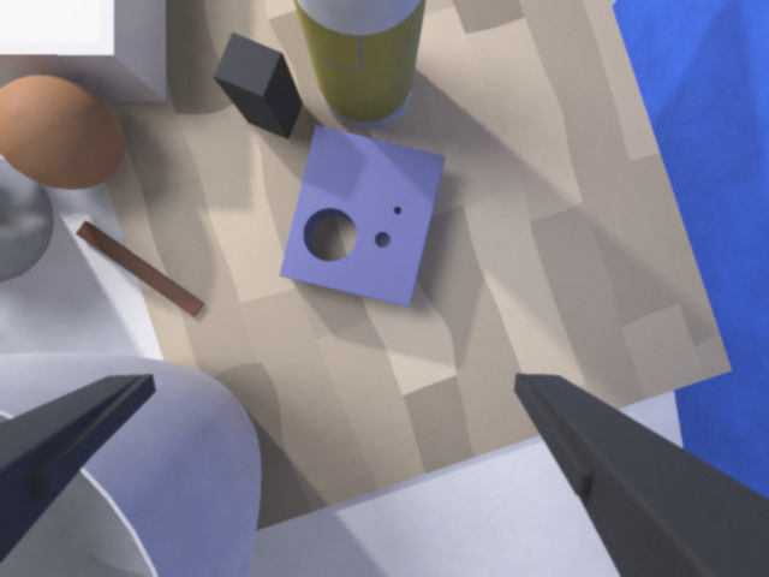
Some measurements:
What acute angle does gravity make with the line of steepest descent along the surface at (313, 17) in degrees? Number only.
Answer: 0
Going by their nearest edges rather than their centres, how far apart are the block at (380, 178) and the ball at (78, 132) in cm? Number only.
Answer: 11.8
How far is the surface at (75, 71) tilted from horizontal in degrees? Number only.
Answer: 90
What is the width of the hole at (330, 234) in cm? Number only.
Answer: 3.5
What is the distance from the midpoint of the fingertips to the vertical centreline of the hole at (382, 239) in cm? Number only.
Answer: 5.5
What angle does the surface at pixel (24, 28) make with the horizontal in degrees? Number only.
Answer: 0
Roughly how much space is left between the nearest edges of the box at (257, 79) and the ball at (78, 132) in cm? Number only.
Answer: 7.5
